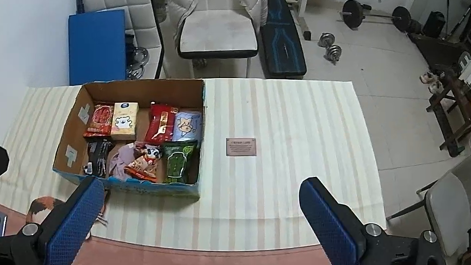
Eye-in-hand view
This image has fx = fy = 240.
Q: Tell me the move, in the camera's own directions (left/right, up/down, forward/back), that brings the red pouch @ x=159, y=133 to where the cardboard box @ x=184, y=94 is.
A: right by 59 mm / up by 97 mm / forward by 26 mm
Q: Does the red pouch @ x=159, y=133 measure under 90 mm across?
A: yes
